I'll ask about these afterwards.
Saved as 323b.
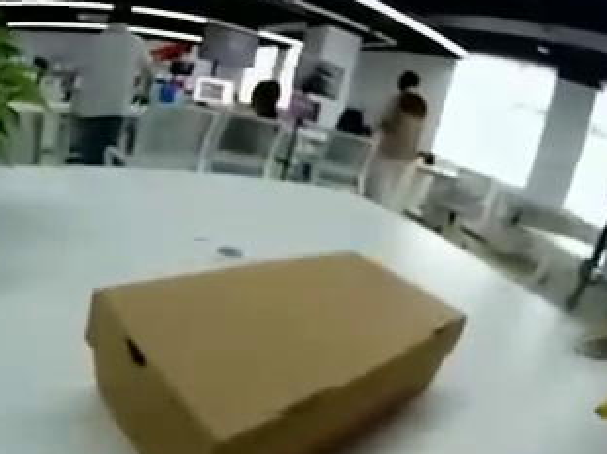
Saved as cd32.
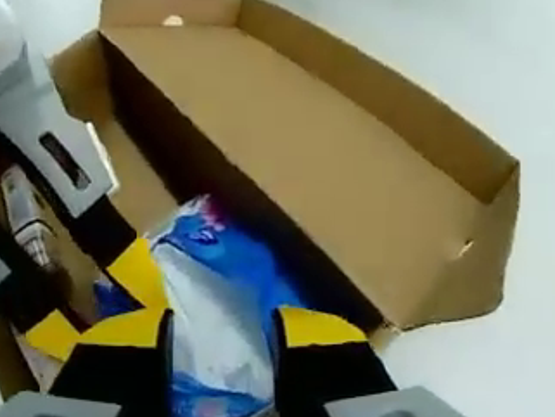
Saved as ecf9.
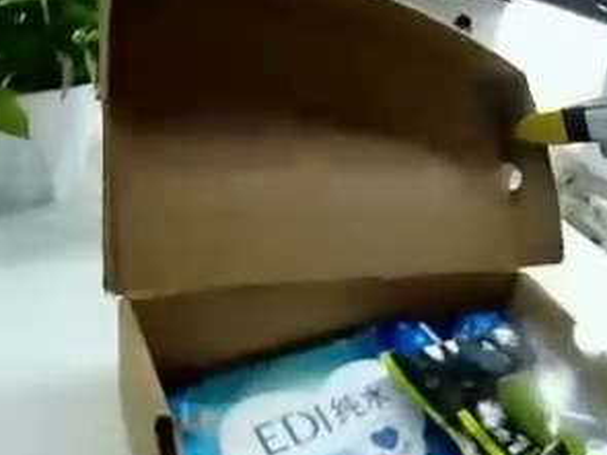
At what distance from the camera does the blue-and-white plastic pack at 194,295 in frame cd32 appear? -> The depth of the blue-and-white plastic pack at 194,295 in frame cd32 is 0.18 metres.
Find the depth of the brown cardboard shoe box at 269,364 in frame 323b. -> In camera coordinates, the brown cardboard shoe box at 269,364 in frame 323b has a depth of 0.23 metres.
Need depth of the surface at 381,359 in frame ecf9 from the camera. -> The surface at 381,359 in frame ecf9 is at a depth of 0.22 metres.
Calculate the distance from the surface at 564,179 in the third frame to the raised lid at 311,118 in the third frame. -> The distance of the surface at 564,179 in the third frame from the raised lid at 311,118 in the third frame is about 5.15 metres.
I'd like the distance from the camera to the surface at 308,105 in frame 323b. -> In camera coordinates, the surface at 308,105 in frame 323b has a depth of 3.98 metres.
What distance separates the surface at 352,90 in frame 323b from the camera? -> The estimated depth of the surface at 352,90 in frame 323b from the camera is 6.62 metres.
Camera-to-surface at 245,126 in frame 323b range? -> The distance between the lens and the surface at 245,126 in frame 323b is 2.58 metres.
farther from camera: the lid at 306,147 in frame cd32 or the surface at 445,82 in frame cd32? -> Of the lid at 306,147 in frame cd32 and the surface at 445,82 in frame cd32, the one farther from the camera is the surface at 445,82 in frame cd32.
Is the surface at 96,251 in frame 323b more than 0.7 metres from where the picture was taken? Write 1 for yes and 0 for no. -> 0
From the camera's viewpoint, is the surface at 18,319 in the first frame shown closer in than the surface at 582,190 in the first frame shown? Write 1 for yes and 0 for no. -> 1
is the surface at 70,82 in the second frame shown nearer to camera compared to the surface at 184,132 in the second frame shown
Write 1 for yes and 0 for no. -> 0
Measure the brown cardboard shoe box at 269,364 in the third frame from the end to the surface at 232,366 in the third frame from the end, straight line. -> The distance of the brown cardboard shoe box at 269,364 in the third frame from the end from the surface at 232,366 in the third frame from the end is about 0.02 metres.
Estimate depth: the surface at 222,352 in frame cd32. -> The image puts the surface at 222,352 in frame cd32 at a depth of 0.16 metres.
